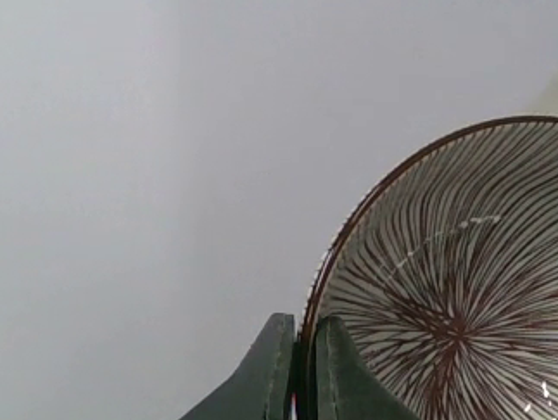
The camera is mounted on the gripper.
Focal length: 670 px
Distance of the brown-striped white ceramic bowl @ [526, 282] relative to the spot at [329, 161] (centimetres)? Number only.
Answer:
26.0
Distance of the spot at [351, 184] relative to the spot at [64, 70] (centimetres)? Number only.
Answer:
18.7
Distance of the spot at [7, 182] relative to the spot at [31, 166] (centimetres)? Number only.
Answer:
1.8
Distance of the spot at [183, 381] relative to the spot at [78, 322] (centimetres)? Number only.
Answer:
8.3
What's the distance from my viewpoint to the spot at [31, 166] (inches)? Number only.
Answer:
16.3
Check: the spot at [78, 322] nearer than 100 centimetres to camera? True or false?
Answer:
true
